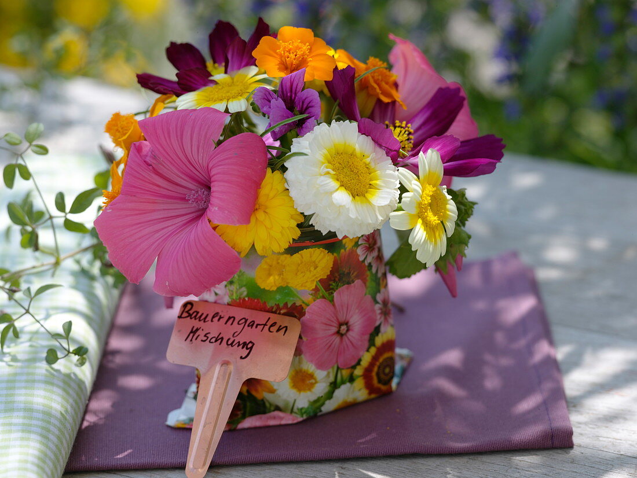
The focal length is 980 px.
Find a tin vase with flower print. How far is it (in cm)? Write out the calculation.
Location: (326, 325)
Opposite edges: (298, 420), (335, 237)
Span in pixels = sqrt((335 - 298)**2 + (420 - 237)**2) = 187 px
True span ~ 9.0 cm
Distance = focal length * true span / span in pixels = 980 * 9.0 / 187 = 47.2 cm
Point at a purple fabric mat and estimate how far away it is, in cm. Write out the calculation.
Location: (425, 414)
Opposite edges: (85, 418), (555, 364)
Span in pixels = sqrt((555 - 85)**2 + (418 - 364)**2) = 473 px
True span ~ 24.8 cm
Distance = focal length * true span / span in pixels = 980 * 24.8 / 473 = 51.4 cm
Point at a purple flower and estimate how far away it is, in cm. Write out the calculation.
Location: (420, 128)
Opposite edges: (327, 89), (499, 160)
Span in pixels = sqrt((499 - 327)**2 + (160 - 89)**2) = 186 px
True span ~ 8.7 cm
Distance = focal length * true span / span in pixels = 980 * 8.7 / 186 = 45.8 cm
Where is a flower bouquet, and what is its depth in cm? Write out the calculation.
Location: (295, 197)
Opposite edges: (142, 73), (454, 293)
Span in pixels = sqrt((454 - 142)**2 + (293 - 73)**2) = 382 px
True span ~ 17.2 cm
Distance = focal length * true span / span in pixels = 980 * 17.2 / 382 = 44.1 cm
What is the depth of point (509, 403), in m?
0.502
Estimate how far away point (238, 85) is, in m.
0.446
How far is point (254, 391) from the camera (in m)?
0.479
